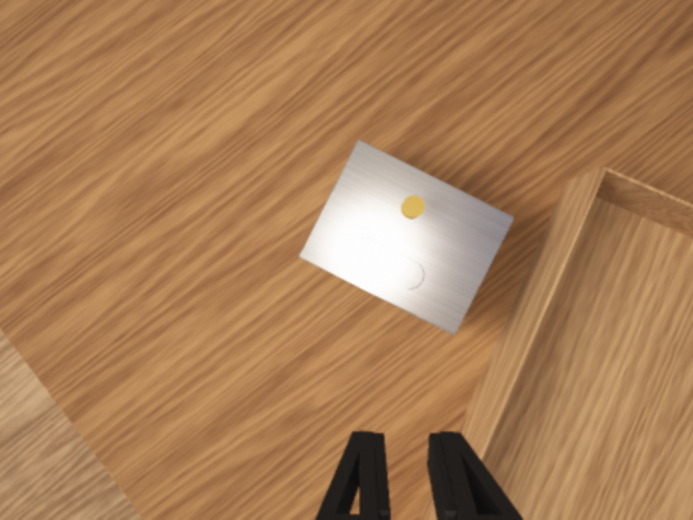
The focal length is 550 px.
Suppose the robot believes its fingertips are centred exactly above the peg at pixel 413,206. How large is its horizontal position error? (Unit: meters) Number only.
0.072
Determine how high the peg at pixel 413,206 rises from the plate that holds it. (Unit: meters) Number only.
0.014
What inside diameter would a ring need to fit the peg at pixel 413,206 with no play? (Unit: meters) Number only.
0.014
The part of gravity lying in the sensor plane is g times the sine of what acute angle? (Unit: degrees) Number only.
1
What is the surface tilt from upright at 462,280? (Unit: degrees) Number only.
90
